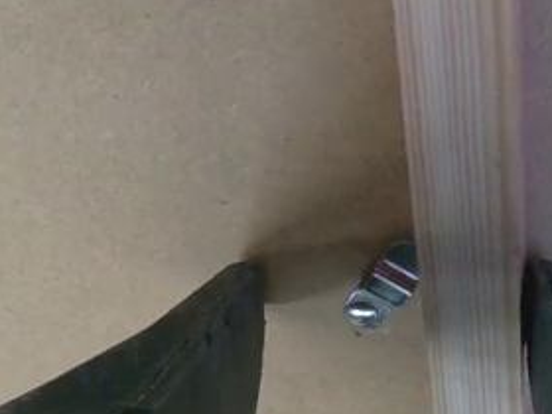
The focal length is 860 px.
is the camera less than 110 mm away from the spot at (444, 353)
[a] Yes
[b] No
b

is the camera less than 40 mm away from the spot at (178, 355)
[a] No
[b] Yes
a

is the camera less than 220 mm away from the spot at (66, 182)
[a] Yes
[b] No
a

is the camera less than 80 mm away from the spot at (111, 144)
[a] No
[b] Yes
a

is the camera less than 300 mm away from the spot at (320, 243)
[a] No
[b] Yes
b

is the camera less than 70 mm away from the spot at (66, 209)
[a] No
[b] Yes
a

